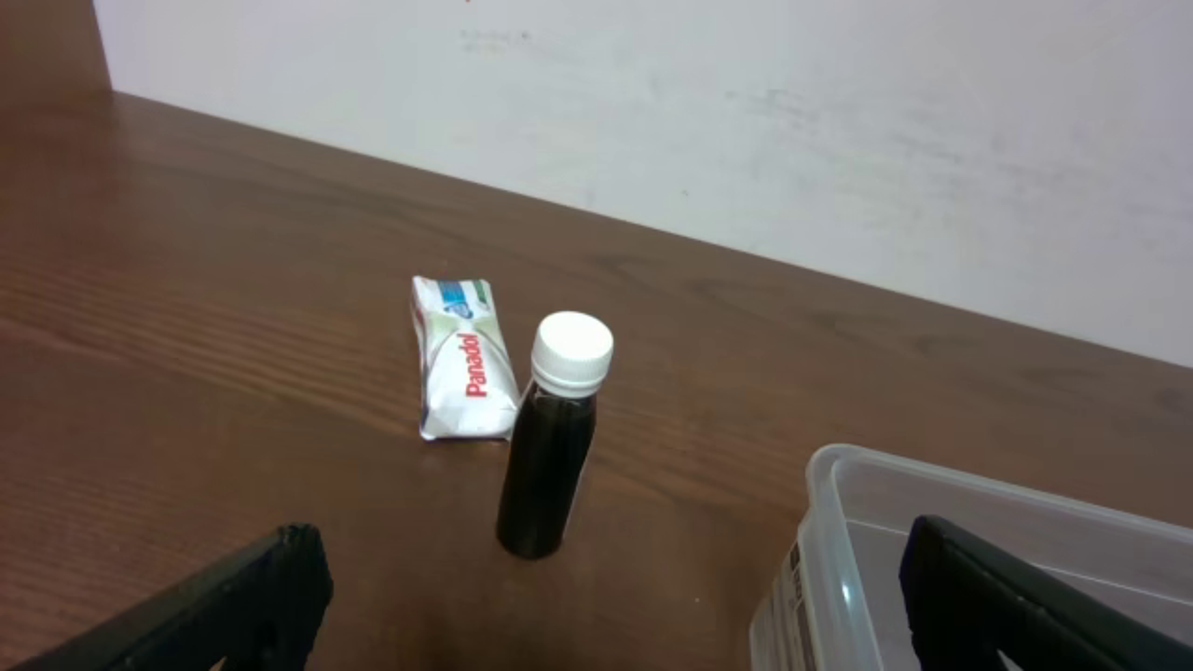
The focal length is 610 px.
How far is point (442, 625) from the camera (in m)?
0.240
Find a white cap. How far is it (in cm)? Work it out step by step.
Pixel: (573, 342)
Opposite edges: (561, 396), (582, 313)
Span in the image = √((582 − 561)² + (396 − 313)²) = 86 px
Real span ≈ 3.3 cm
Distance from the camera = focal length × real span / span in the image = 610 × 3.3 / 86 = 23.4 cm
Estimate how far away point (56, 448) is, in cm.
26.6
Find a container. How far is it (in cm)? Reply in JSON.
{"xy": [830, 621], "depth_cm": 16.0}
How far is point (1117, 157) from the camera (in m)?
0.511
